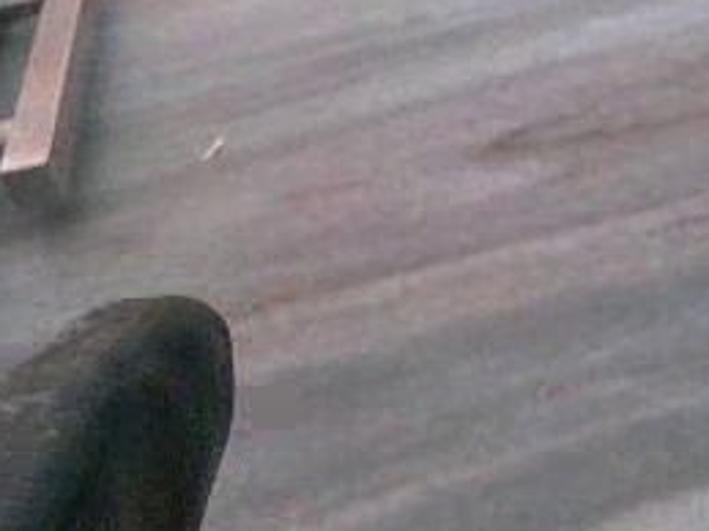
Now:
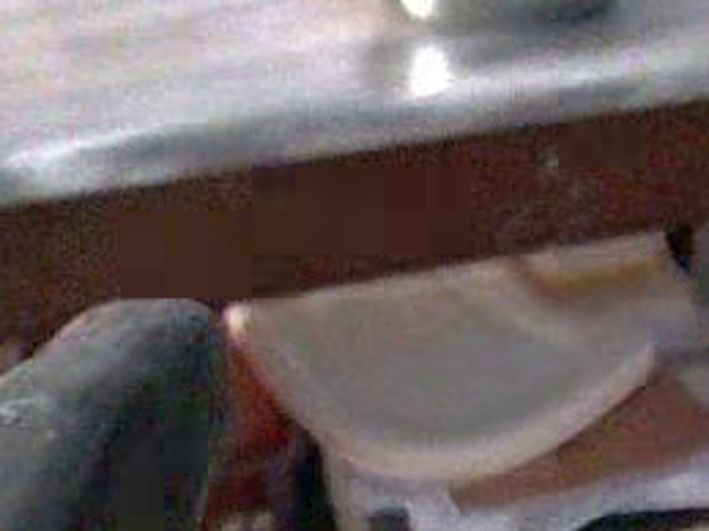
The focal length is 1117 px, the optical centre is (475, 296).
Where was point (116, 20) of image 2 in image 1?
[548, 56]
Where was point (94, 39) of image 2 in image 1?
[534, 111]
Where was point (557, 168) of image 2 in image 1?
out of view
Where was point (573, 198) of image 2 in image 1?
out of view
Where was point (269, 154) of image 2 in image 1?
out of view
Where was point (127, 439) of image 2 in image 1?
on the gripper
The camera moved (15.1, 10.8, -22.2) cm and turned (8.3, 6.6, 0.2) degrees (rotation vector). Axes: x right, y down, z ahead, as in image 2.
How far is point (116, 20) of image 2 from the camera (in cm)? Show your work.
Same point in image 1: (548, 56)
Lens distortion: small
Corrected for the turn = (548, 56) rotated by (-8.3, -6.6, -0.2) degrees = (418, 222)
Parallax in x = 418 - 116 = 302 px
Pixels from centre = 418 - 475 = -57 px
Depth = (focal length × move right - pixels from centre × move ahead) / parallax = (1117 × 15.1 - (-57) × (-22.2)) / 302 = (16866.7 - 1265.4) / 302 = 15601.3 / 302 = 51.7 cm
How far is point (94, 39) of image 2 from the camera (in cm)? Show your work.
Same point in image 1: (534, 111)
Lens distortion: small
Corrected for the turn = (534, 111) rotated by (-8.3, -6.6, -0.2) degrees = (405, 275)
Parallax in x = 405 - 94 = 311 px
Pixels from centre = 405 - 475 = -70 px
Depth = (focal length × move right - pixels from centre × move ahead) / parallax = (1117 × 15.1 - (-70) × (-22.2)) / 311 = (16866.7 - 1554) / 311 = 15312.7 / 311 = 49.2 cm
